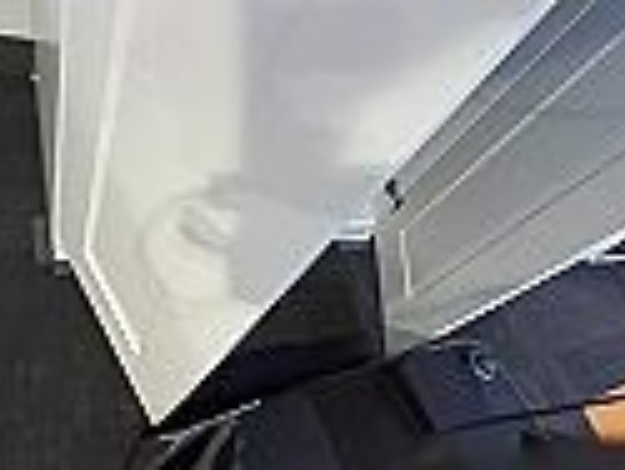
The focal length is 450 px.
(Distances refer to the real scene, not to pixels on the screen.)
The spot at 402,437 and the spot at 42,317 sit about 66.7 cm from each other.
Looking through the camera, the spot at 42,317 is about 79.1 cm away.
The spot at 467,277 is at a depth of 89.4 cm.
